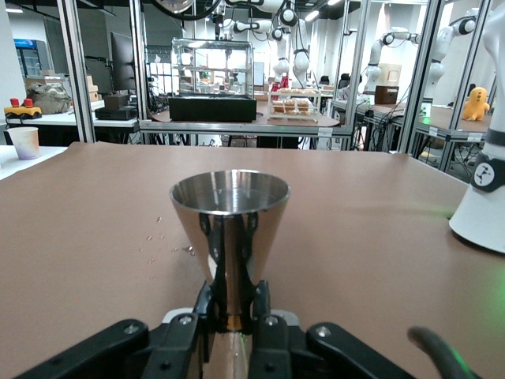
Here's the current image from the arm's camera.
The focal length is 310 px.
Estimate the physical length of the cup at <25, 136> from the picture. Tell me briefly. Probably 0.095m.
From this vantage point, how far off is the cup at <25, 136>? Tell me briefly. 0.903m from the camera.
